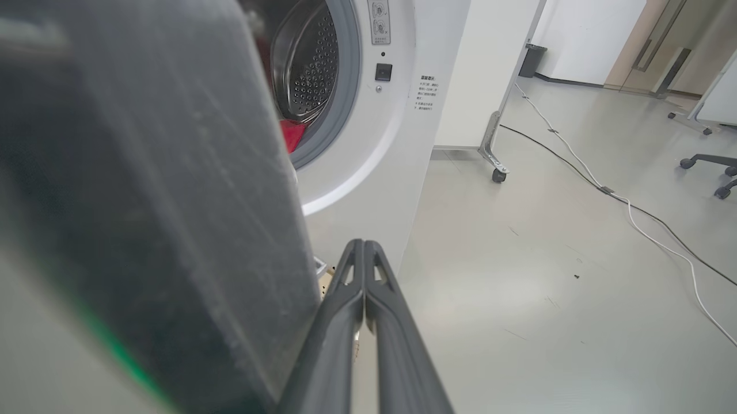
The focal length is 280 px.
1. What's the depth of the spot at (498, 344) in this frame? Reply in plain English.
Depth: 561 millimetres.
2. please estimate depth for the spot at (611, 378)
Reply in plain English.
The spot at (611, 378) sits about 523 millimetres away.
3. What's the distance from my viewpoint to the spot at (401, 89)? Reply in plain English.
I'd say 328 millimetres.
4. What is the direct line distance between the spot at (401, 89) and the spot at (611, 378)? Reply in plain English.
The distance is about 659 millimetres.
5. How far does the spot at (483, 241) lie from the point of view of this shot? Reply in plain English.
775 millimetres or so.
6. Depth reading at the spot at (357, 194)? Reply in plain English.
It's about 406 millimetres away.
